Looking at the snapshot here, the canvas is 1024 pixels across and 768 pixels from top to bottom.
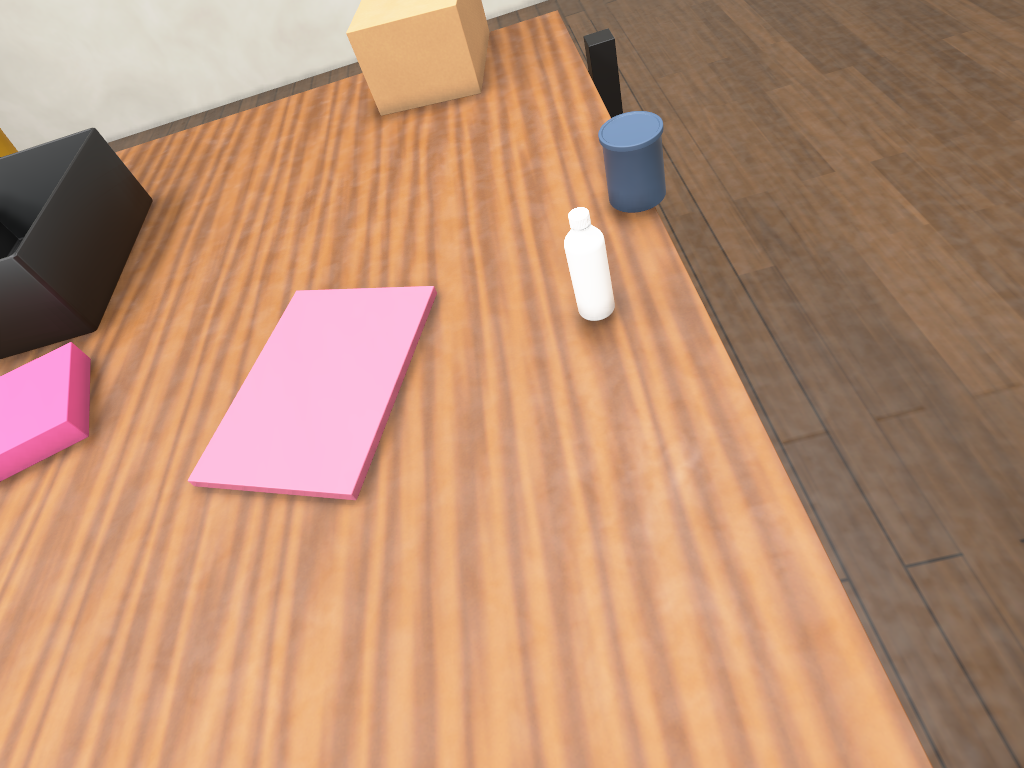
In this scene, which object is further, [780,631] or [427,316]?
[427,316]

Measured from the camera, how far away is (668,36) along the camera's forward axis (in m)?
3.124

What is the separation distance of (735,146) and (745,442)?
203.3cm

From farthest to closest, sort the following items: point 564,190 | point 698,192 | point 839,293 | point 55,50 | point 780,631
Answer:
point 55,50 → point 698,192 → point 839,293 → point 564,190 → point 780,631

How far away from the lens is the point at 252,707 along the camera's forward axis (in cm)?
70.9

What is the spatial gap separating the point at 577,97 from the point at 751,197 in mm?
1108

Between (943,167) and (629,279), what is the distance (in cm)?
176.5

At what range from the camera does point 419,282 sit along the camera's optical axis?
1112 mm

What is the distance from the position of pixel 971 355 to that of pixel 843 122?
1170mm

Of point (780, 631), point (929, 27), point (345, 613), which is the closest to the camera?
point (780, 631)

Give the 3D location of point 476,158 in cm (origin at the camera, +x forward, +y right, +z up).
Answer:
(132.5, -7.5, 47.7)

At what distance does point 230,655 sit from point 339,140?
3.959 feet

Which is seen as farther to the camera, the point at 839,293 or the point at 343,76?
the point at 343,76

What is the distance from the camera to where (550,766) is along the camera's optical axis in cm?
60.3

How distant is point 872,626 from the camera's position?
131.1 centimetres

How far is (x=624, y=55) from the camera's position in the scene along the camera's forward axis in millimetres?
3112

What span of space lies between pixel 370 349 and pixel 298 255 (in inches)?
15.01

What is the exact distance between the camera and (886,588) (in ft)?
4.427

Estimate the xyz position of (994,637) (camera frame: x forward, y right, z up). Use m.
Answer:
(1.248, 0.961, -0.505)

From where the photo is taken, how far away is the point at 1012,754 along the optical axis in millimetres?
1132

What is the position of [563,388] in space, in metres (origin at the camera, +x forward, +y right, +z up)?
(0.885, 0.073, -0.006)

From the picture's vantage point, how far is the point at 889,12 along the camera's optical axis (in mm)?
2771

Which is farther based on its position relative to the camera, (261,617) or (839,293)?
(839,293)
